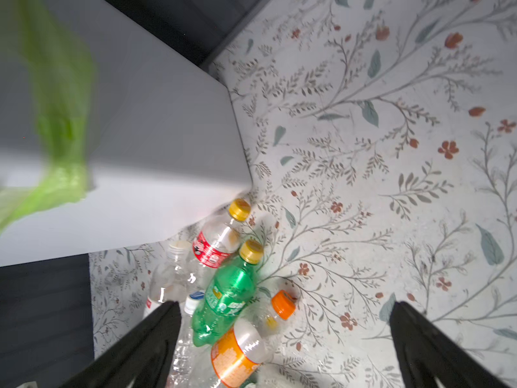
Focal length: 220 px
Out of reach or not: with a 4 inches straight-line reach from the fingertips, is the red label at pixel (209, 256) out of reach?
Yes.
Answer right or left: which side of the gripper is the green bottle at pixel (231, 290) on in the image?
Left.
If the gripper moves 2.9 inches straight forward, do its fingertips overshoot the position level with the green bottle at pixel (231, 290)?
No.
